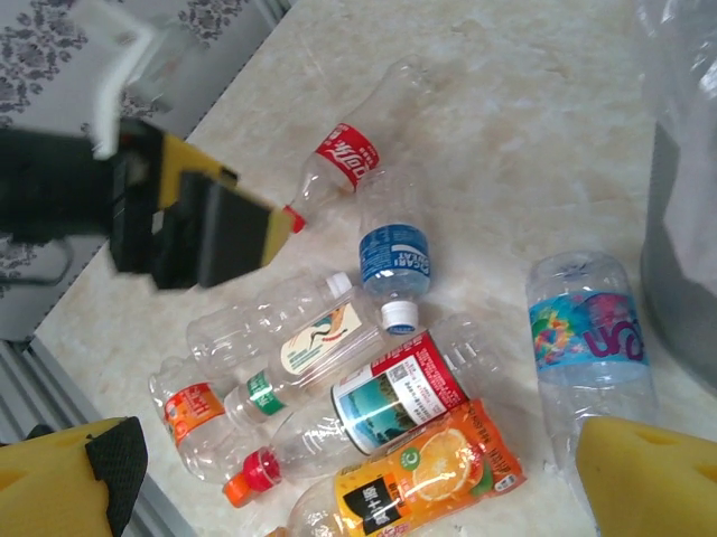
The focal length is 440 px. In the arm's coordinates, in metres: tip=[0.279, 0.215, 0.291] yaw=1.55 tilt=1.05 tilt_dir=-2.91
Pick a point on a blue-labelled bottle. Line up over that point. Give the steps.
Blue-labelled bottle: at (590, 357)
Where the gripper would land: (514, 506)
Error right in the picture ≈ 0.067 m
Error up in the picture ≈ 0.077 m
Picture right, in the arm's axes = (cos(yaw), sin(yaw)) = (cos(1.55), sin(1.55)) = (0.021, 1.000)
Picture up, in the arm's axes = (-sin(yaw), cos(yaw)) = (-1.000, 0.021)
Move = error right * picture right + error up * picture up = 0.067 * (0.021, 1.000) + 0.077 * (-1.000, 0.021) = (-0.076, 0.069) m
New position = tip + move = (0.279, 0.215) + (-0.076, 0.069) = (0.203, 0.284) m
Distance to move = sqrt((-0.076)^2 + 0.069^2) = 0.103 m
Lined up before moving (within 0.02 m)? 0.103 >= 0.02, so no
